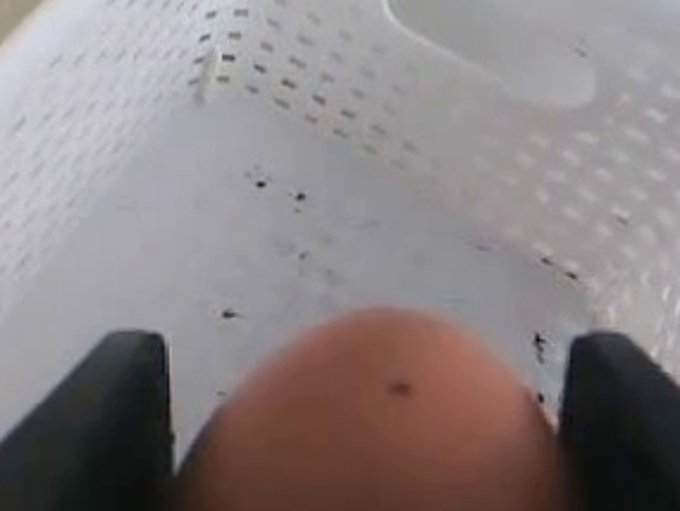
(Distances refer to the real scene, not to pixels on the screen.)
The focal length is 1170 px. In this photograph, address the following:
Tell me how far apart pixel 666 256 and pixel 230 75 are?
4.62 inches

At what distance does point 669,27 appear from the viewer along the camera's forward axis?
0.817ft

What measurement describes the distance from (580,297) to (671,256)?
0.103ft

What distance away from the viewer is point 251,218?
0.943ft

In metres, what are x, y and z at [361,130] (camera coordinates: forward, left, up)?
(0.300, -0.005, 0.032)

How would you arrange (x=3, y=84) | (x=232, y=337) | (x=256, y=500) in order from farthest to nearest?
(x=232, y=337), (x=3, y=84), (x=256, y=500)

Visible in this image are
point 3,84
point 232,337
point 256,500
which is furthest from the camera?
point 232,337

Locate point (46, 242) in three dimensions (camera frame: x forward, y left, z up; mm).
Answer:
(257, 63, 3)

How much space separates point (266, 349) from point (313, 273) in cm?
2.4

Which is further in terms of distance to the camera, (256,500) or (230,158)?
(230,158)

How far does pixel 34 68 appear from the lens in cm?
19.5

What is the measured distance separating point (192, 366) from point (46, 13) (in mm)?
95

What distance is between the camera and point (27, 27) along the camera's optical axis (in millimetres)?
192

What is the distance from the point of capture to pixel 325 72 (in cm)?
29.1

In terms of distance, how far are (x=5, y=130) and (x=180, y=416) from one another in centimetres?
10.7

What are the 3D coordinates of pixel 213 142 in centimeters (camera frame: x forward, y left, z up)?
(29.7, 3.2, 2.9)

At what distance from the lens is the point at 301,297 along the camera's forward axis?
0.280 meters

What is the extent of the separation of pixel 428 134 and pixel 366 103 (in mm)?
17

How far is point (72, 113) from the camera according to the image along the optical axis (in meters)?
0.227

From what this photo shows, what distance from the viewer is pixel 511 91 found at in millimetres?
275

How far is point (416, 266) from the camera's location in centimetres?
29.5
